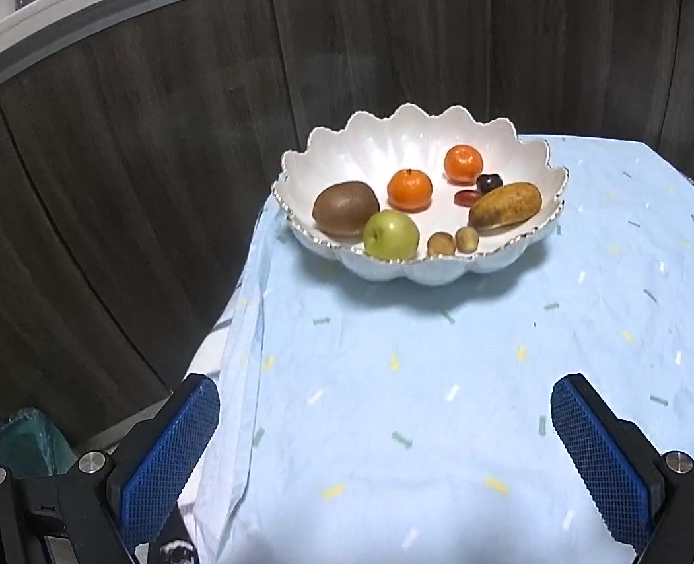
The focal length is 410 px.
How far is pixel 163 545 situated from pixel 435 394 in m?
0.219

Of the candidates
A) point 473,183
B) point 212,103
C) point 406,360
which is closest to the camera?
point 406,360

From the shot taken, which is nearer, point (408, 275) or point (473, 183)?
point (408, 275)

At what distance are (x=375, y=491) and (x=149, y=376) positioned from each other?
629 mm

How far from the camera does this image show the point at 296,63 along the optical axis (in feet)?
1.762

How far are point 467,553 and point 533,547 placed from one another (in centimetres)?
4.0

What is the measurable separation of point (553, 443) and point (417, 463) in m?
0.092

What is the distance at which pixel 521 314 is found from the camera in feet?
1.028

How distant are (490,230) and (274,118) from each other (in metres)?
0.379

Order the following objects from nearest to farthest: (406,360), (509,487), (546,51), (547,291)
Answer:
(509,487)
(406,360)
(547,291)
(546,51)

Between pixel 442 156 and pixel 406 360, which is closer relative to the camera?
pixel 406 360

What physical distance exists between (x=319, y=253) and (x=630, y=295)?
0.281 metres

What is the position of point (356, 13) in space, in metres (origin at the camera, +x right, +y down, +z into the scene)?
(0.007, -0.414, 0.531)

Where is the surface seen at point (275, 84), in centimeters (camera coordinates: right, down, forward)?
(-11.1, -28.7, 54.2)

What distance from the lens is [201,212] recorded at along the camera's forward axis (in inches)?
23.52

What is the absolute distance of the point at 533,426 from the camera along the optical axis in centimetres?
24.1

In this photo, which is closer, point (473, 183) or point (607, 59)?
point (473, 183)

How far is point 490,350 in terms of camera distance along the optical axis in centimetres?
29.4

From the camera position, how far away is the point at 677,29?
0.350 meters

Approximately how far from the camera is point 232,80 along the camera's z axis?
1.657 feet

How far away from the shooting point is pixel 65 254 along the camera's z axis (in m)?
0.502

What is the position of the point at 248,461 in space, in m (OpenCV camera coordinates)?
(-0.068, 0.121, 0.251)

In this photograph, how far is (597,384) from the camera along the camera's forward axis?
251mm
